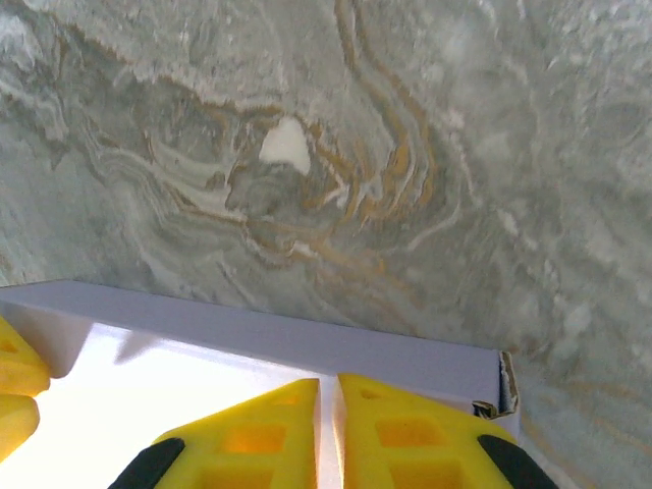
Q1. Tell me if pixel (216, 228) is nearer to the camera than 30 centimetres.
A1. Yes.

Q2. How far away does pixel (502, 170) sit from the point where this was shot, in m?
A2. The depth is 0.112 metres.

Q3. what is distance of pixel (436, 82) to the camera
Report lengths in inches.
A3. Approximately 4.7 inches.

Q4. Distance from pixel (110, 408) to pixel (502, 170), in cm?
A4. Looks like 14.8 centimetres.

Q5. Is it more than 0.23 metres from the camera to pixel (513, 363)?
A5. No.

